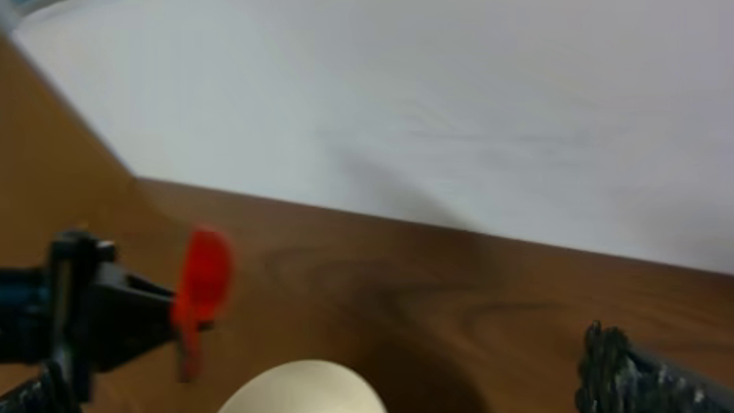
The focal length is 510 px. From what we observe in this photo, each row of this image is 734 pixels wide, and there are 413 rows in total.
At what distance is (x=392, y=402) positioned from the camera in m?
0.480

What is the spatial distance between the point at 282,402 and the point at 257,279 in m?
0.260

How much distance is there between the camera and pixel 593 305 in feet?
1.569

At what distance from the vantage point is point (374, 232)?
647 mm

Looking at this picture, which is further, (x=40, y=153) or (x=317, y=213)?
(x=40, y=153)

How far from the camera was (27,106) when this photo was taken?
85.2cm

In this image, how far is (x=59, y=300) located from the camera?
10.21 inches

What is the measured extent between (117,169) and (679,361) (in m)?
0.964

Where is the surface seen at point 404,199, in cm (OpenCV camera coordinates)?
(4.1, -0.8, 60.6)

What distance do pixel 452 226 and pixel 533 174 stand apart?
144mm

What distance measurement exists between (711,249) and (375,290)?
12.08 inches

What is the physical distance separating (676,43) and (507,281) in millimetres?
266

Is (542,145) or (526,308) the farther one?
(526,308)

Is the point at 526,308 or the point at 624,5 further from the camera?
the point at 526,308

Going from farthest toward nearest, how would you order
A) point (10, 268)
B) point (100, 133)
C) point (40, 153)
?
point (100, 133) → point (40, 153) → point (10, 268)

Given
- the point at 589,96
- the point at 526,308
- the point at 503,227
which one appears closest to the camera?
the point at 589,96

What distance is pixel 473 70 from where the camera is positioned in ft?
1.372

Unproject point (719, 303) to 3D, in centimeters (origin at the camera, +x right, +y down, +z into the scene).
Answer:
(28.2, 7.8, 44.2)

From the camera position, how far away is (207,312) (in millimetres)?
304

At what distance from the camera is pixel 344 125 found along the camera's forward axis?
21.84 inches

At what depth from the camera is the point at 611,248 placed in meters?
0.496

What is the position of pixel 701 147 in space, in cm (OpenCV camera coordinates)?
(22.7, -4.0, 37.4)

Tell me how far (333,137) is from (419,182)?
0.360 feet
